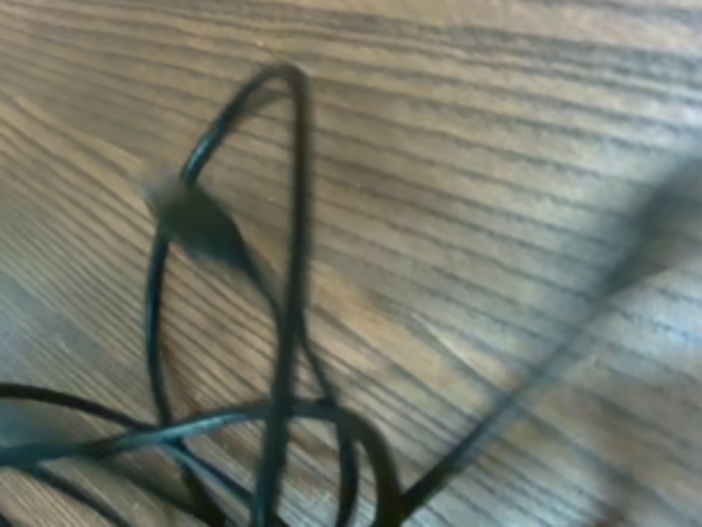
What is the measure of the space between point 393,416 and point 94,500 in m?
0.14

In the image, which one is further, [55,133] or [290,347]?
[55,133]

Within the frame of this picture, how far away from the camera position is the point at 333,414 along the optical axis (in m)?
0.23

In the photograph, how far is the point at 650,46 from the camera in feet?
0.62

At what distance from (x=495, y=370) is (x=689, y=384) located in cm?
4.7

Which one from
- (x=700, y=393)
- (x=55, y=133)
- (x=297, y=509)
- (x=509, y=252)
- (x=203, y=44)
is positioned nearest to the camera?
(x=700, y=393)

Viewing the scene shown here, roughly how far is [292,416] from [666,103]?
137 mm

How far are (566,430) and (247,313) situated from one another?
10.6 centimetres

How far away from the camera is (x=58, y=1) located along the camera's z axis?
0.29m

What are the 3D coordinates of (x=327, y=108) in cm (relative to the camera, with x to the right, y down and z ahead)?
(-0.8, -4.8, 23.1)

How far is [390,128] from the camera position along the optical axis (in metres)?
0.22

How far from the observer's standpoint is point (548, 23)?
0.20 metres

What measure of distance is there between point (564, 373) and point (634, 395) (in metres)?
0.02

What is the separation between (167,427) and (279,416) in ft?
0.17

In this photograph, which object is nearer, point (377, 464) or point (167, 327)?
point (377, 464)

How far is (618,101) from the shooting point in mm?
191

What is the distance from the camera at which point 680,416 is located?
183mm

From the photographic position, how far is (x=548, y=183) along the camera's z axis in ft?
0.65

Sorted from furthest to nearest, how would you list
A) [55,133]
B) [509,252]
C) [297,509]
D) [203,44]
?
[55,133] > [203,44] > [297,509] > [509,252]

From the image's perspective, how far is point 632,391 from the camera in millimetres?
188

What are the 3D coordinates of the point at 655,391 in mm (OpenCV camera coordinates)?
(74, 31, 186)

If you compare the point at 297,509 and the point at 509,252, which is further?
the point at 297,509

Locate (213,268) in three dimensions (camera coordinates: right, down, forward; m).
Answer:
(-0.048, 0.002, 0.252)
